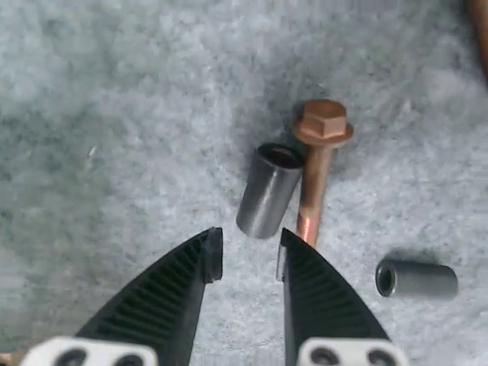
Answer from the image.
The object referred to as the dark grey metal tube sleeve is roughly 3.9 cm long.
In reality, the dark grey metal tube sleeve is 1.7 cm wide.
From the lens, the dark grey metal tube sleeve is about 12.5 cm away.
